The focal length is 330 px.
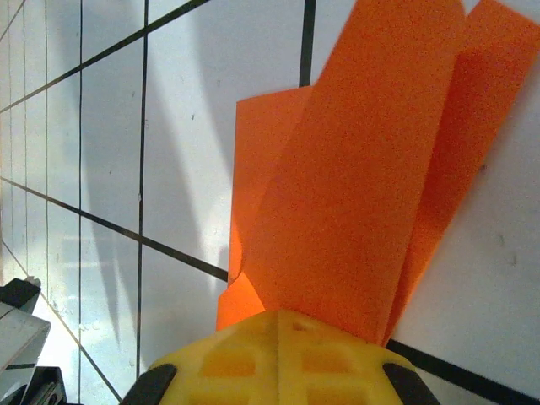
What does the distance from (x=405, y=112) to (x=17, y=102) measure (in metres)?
0.482

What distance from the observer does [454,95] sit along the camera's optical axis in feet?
0.198

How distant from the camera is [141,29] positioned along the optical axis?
0.523 ft

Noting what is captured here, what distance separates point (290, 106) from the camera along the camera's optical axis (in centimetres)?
8.8

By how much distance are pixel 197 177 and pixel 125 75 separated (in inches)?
3.44

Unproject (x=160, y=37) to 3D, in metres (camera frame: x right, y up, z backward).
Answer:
(-0.048, 0.074, -0.146)

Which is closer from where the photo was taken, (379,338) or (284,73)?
(379,338)

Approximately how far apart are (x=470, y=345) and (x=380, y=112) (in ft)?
0.159

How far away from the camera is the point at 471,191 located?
63 millimetres

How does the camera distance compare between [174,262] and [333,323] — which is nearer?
[333,323]

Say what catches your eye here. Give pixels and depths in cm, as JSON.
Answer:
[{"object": "paper", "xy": [363, 194], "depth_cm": 6.9}]

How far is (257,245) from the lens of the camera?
92 millimetres

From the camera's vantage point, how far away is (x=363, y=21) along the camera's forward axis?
6.6cm

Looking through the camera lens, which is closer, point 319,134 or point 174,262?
point 319,134

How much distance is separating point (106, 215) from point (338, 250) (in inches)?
6.64

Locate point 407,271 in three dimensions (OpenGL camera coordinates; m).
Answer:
(0.029, -0.014, -0.070)

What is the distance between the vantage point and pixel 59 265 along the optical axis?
280 mm

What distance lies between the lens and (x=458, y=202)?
6.4cm
